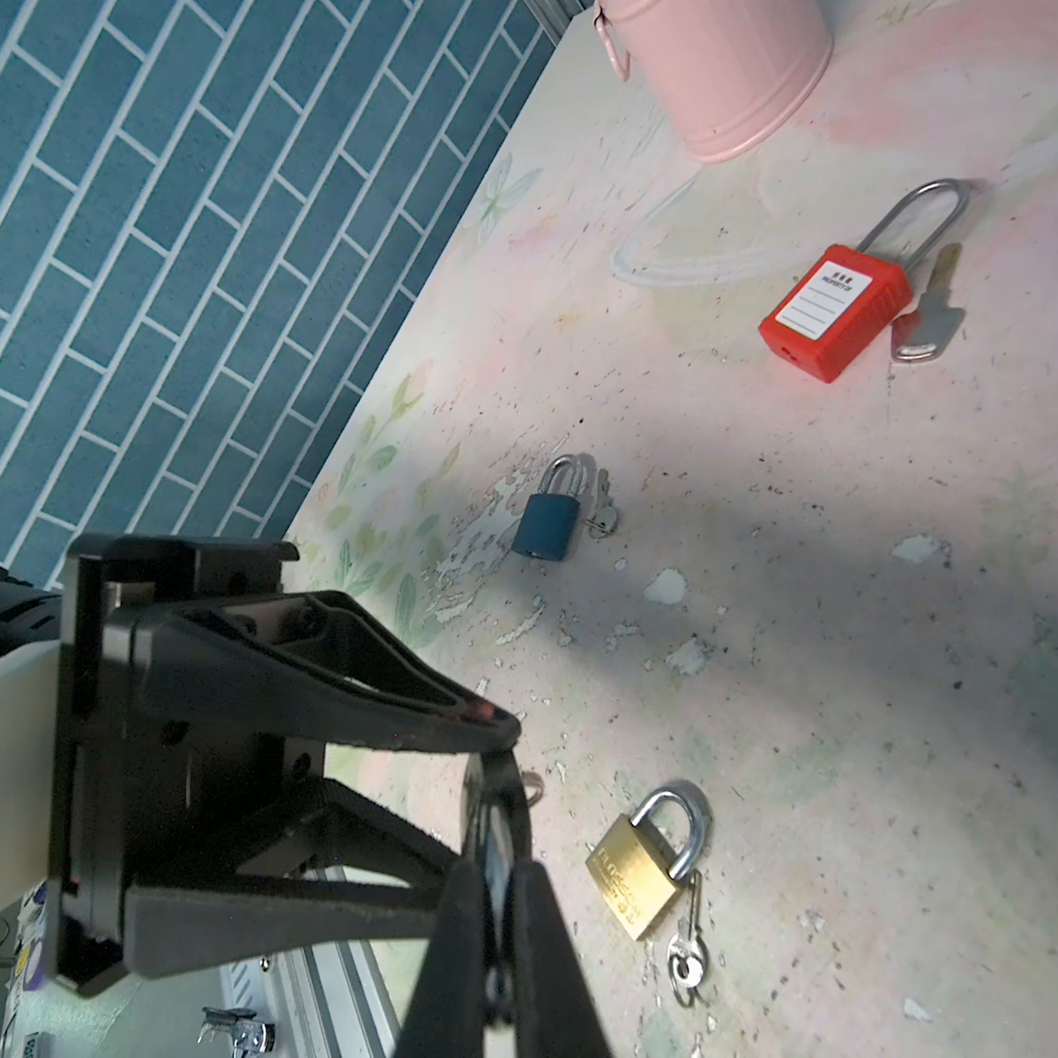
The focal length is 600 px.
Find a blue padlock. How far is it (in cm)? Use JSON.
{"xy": [550, 519], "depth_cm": 34.6}
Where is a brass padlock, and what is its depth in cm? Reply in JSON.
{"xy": [638, 879], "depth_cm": 23.5}
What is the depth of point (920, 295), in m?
0.25
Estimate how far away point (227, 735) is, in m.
0.15
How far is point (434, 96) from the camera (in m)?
0.66
